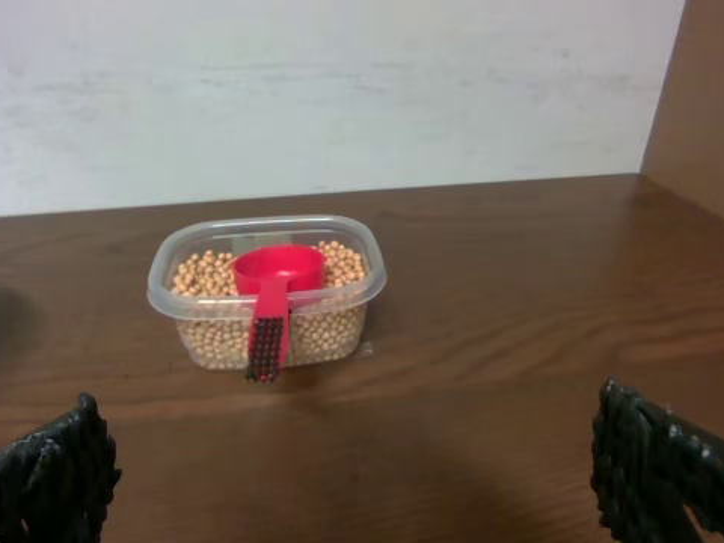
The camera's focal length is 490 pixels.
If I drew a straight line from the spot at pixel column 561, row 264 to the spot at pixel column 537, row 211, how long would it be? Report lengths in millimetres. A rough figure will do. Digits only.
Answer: 121
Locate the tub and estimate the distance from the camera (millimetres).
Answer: column 202, row 335, 317 millimeters
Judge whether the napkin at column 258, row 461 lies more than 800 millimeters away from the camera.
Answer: Not visible
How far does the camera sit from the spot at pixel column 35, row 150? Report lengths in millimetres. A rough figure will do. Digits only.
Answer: 522
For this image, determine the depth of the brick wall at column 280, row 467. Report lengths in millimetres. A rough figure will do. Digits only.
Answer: Not in frame
